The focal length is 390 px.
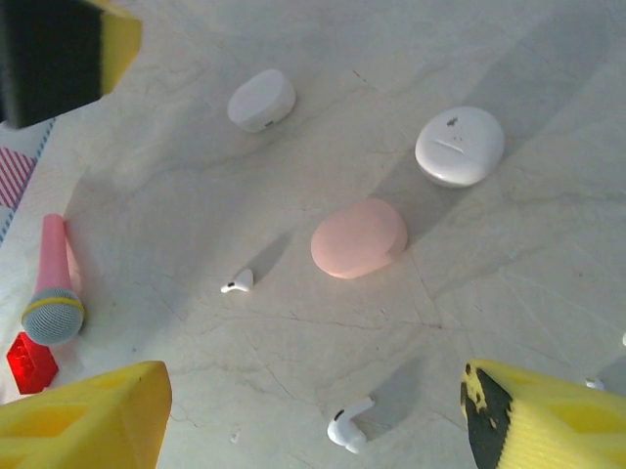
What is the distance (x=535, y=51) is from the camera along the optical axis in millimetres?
233

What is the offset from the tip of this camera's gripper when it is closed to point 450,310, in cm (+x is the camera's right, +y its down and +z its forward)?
(7.8, 0.7, 12.3)

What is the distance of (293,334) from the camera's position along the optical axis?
0.263 metres

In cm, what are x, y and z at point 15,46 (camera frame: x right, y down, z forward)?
(-10.4, -6.7, 13.5)

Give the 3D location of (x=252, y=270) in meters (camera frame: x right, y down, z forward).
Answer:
(-0.043, 0.027, 0.299)

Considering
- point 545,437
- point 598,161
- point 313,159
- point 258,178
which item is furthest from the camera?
point 258,178

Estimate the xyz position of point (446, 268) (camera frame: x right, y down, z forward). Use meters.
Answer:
(0.080, 0.019, 0.223)

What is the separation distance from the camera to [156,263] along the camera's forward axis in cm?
36.2

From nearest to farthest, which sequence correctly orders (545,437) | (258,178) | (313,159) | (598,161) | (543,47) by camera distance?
(545,437) < (598,161) < (543,47) < (313,159) < (258,178)

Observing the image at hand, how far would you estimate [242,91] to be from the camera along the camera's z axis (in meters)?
0.329

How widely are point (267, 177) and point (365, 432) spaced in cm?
20.1

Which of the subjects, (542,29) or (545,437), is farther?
(542,29)

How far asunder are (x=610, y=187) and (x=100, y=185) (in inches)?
19.10

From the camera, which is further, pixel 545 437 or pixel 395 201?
pixel 395 201

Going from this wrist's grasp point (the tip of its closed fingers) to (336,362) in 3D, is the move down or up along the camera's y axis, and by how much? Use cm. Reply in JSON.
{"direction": "down", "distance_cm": 4.4}

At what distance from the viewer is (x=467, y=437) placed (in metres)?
0.194

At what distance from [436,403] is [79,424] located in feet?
0.616

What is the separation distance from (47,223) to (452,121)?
0.463m

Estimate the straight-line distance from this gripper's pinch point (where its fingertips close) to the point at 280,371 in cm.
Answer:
17.8

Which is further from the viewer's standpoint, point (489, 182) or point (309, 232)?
point (309, 232)

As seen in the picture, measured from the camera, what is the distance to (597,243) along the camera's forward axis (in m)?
0.189

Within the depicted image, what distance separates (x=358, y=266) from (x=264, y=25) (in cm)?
28.4

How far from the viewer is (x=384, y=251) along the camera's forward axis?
221 mm

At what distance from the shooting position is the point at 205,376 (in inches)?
11.51

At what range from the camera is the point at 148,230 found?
0.384m

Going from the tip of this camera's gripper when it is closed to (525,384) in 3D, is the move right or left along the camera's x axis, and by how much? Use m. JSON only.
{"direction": "right", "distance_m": 0.041}

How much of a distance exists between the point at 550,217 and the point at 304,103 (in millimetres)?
204
